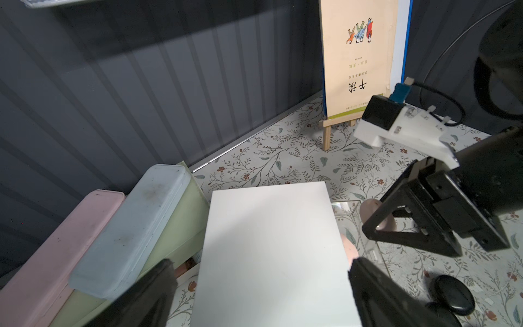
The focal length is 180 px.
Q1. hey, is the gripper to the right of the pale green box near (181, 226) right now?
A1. yes

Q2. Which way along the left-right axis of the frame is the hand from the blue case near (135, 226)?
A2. right

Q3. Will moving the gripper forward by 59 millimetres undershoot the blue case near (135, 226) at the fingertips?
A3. yes

